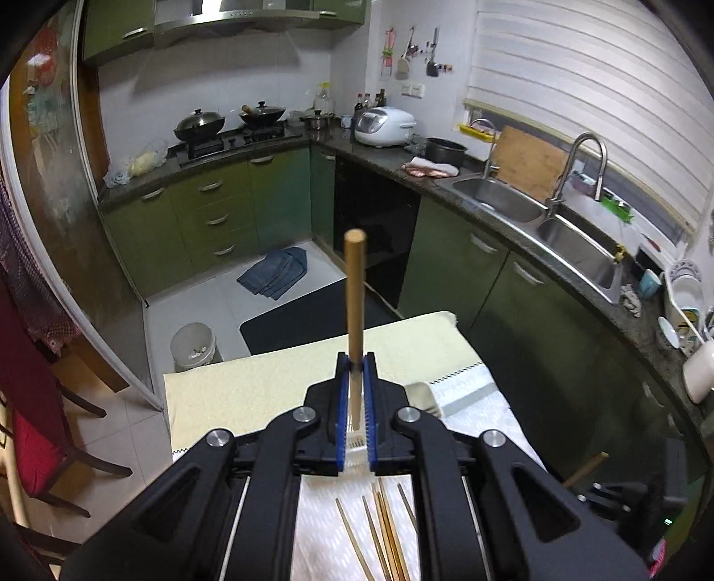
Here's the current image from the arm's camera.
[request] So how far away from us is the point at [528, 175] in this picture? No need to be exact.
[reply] 1002mm.
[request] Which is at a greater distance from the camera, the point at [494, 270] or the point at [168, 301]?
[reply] The point at [168, 301].
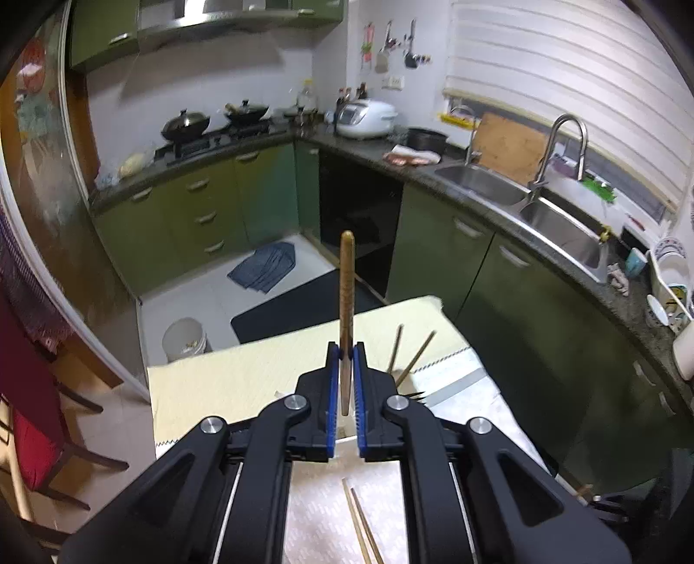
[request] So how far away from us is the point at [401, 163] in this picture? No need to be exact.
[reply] 982mm.
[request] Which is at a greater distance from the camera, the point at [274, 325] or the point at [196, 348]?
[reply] The point at [274, 325].
